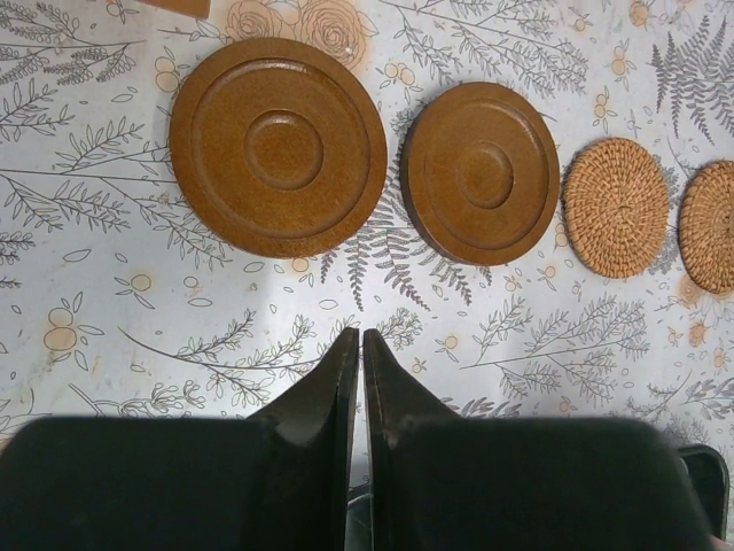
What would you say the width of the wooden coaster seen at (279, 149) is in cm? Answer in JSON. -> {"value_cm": 10.6}
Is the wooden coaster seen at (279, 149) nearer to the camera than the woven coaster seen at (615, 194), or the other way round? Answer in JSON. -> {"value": "wooden coaster"}
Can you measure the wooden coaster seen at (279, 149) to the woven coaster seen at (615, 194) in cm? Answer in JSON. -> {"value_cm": 23.5}
